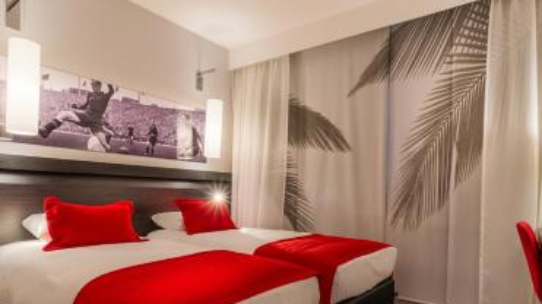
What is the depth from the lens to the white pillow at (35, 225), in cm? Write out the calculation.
Opposite edges: (21, 225), (47, 225)
Real size across the view ≈ 17.9 cm
Size in the image = 47 − 21 = 26 px
Focal length ≈ 350 px
Depth = focal length × real size / size in the image = 350 × 17.9 / 26 = 241.0 cm
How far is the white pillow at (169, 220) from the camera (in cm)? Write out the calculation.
Opposite edges: (151, 219), (182, 217)
Real size across the view ≈ 29.9 cm
Size in the image = √((182 − 151)² + (219 − 217)²) = 31 px
Depth = focal length × real size / size in the image = 350 × 29.9 / 31 = 337.6 cm
